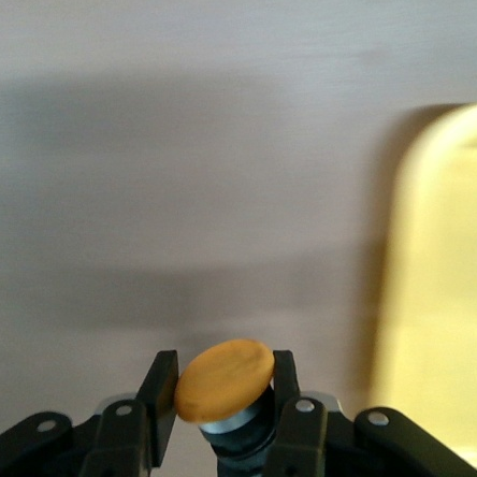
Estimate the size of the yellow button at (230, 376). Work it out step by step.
True size ≈ 3.6 cm
Edge pixels: (175, 404), (273, 356)
Size in the image = √((273 - 175)² + (404 - 356)²) = 109 px
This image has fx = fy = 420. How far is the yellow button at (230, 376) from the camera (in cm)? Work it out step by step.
Depth = focal length × true size / size in the image = 420 × 3.6 / 109 = 13.9 cm
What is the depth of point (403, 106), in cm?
19.7
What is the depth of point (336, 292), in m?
0.227
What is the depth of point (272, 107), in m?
0.195
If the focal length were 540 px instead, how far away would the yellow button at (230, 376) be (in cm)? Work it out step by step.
Depth = focal length × true size / size in the image = 540 × 3.6 / 109 = 17.8 cm
